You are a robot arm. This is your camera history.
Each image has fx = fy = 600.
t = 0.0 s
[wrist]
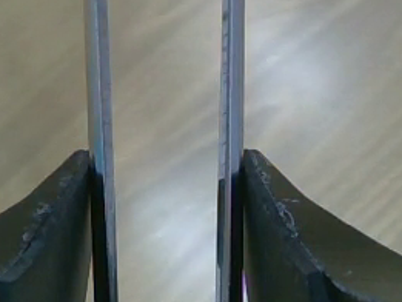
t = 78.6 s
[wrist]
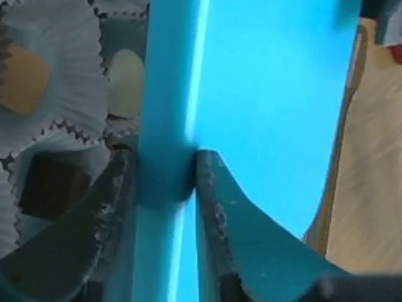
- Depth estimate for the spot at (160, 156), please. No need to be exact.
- 14 cm
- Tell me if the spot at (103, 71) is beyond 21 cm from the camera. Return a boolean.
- true
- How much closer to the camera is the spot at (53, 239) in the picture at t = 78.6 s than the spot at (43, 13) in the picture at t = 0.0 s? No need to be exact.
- 18 cm
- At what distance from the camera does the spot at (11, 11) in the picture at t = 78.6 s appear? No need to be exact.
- 24 cm
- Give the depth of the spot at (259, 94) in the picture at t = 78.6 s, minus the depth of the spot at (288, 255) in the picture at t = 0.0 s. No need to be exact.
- 9 cm
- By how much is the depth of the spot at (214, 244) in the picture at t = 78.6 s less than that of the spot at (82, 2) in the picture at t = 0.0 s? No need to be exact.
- 19 cm
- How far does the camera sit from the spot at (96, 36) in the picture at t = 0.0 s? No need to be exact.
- 28 cm
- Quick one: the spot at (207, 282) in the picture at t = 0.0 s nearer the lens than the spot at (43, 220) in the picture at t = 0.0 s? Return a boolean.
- false
